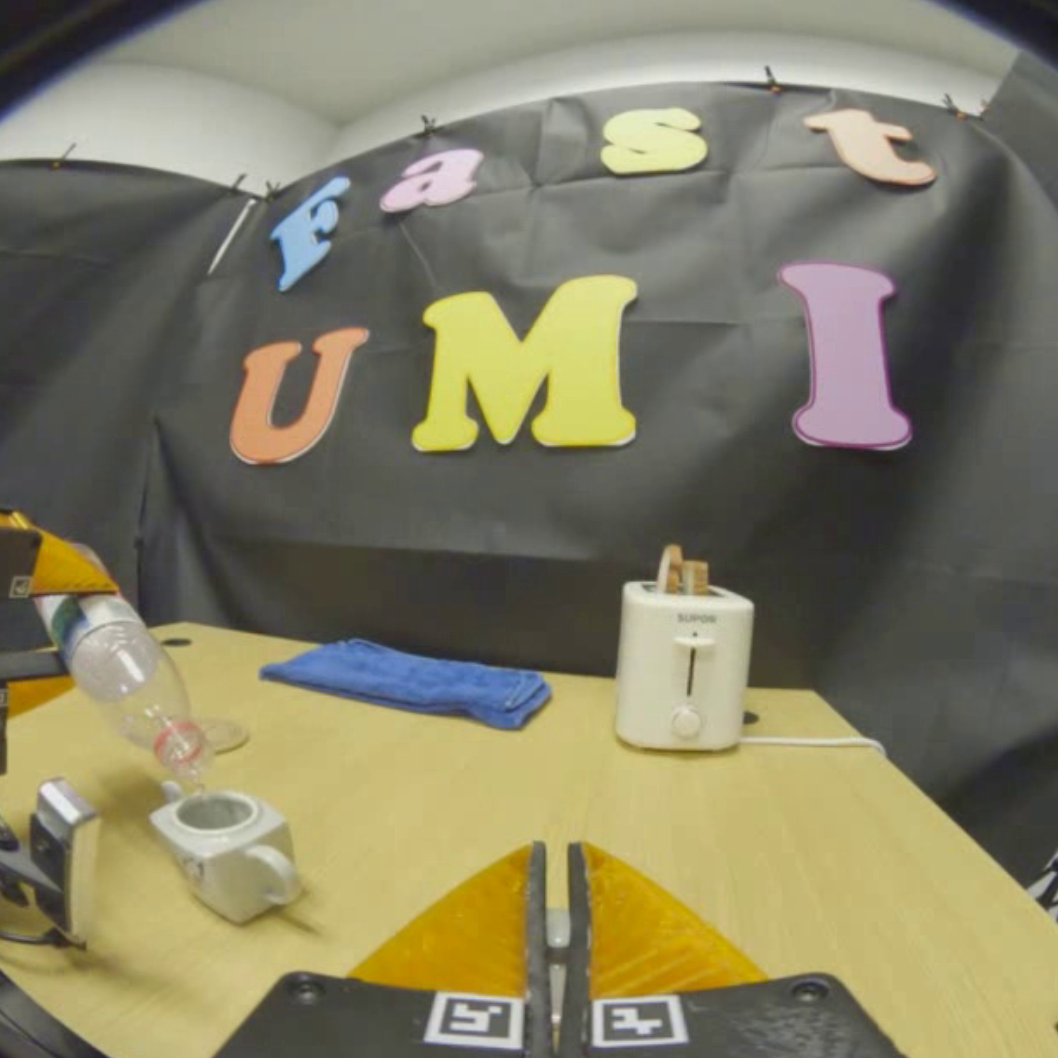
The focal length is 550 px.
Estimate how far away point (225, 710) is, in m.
0.504
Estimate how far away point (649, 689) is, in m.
0.499
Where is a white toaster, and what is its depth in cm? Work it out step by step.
Location: (687, 630)
Opposite edges: (618, 662), (747, 671)
Size in the image = √((747 − 618)² + (671 − 662)²) = 129 px
Physical size ≈ 12.2 cm
Distance = focal length × physical size ÷ size in the image = 550 × 12.2 ÷ 129 = 52.0 cm
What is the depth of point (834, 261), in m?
0.546
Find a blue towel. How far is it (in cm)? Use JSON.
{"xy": [358, 670], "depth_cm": 65.1}
